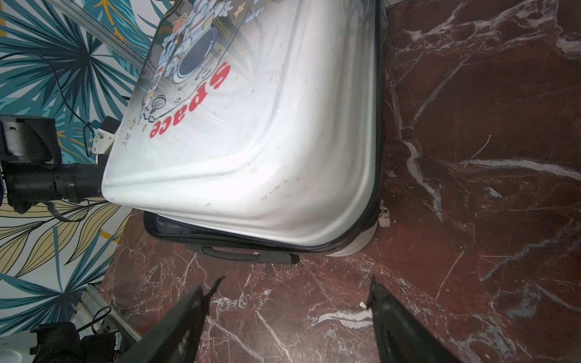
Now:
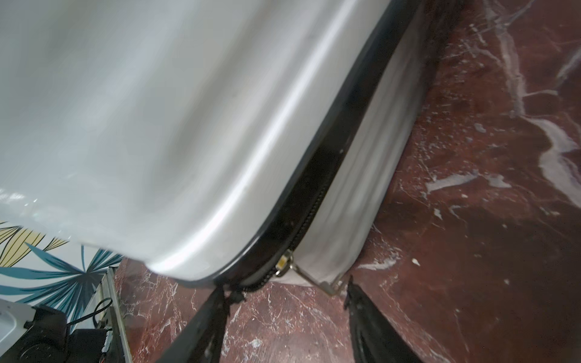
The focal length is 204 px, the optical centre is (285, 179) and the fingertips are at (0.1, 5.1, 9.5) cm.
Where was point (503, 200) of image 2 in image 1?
[393, 183]
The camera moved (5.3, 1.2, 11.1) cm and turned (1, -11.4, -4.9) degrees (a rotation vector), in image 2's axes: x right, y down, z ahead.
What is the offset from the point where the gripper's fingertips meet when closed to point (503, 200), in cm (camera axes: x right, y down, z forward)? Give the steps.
Match in image 1: (393, 183)
Lens distortion: small
With the camera's turn undone = (393, 183) rotated by (-1, 11.4, 4.9) degrees = (451, 200)
Disparity in x = 451 - 503 = -52 px
Pixels from centre = 451 - 285 = 166 px
Depth = (focal length · move right - pixels from centre · move ahead) / disparity = (204 · 5.3 - 166 · 11.1) / (-52) = (1081.2 - 1842.6) / (-52) = -761.4 / (-52) = 14.6 cm
Right of the camera = (x - centre x) · depth / focal length = (503 - 285) · 14.6 / 204 = 15.6 cm
Down from the camera = (y - centre y) · depth / focal length = (200 - 179) · 14.6 / 204 = 1.5 cm
From the fingertips = (right, down, depth) - fingertips = (15.6, 1.5, 14.6) - (0.1, 5.1, 9.5) = (15.5, -3.6, 5.1) cm
Between the fingers? no
